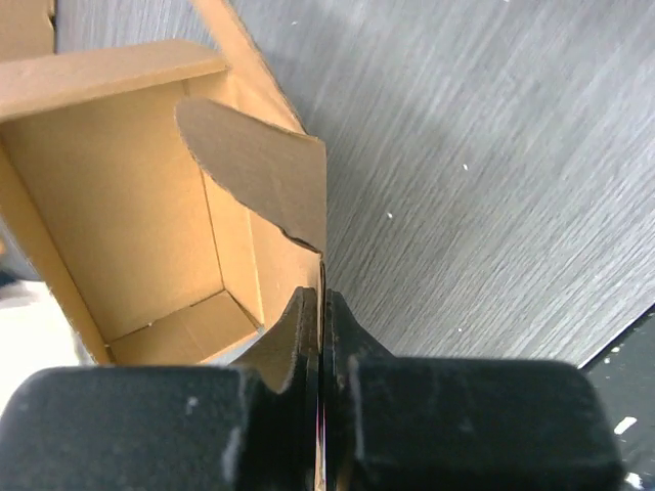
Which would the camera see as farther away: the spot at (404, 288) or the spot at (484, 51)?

spot at (404, 288)

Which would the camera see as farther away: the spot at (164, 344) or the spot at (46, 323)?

spot at (46, 323)

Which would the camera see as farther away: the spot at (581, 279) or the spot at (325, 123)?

spot at (325, 123)

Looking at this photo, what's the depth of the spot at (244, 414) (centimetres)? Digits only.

3.2

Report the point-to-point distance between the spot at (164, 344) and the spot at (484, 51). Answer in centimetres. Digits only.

26.2

